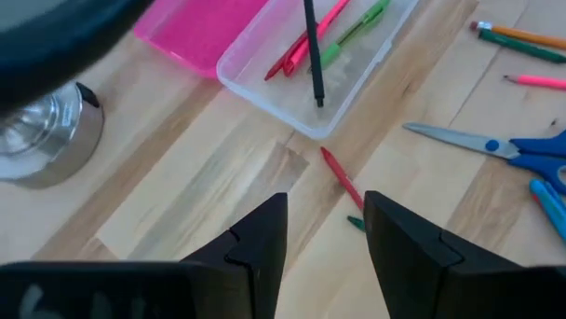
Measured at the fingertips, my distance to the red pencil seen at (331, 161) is 181 millimetres.
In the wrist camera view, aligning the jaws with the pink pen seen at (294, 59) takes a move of 17 millimetres left and 41 millimetres up.
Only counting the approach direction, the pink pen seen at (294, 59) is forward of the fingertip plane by 236 millimetres.
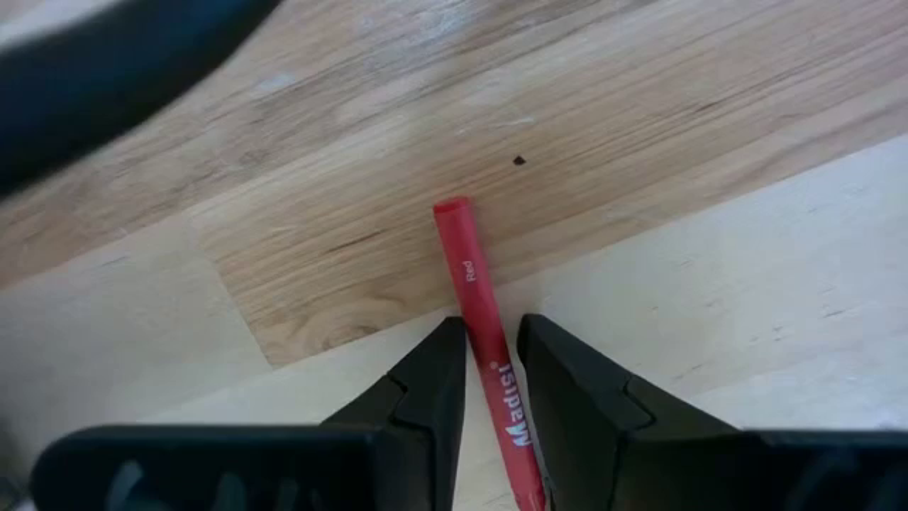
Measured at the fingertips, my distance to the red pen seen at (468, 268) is 27 millimetres.
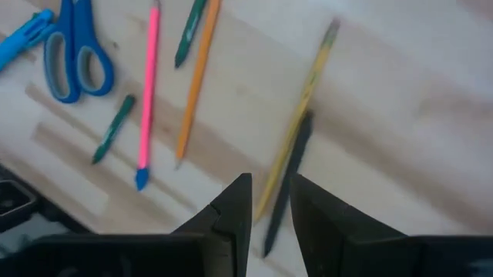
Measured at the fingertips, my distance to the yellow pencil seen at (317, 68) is 130 millimetres.
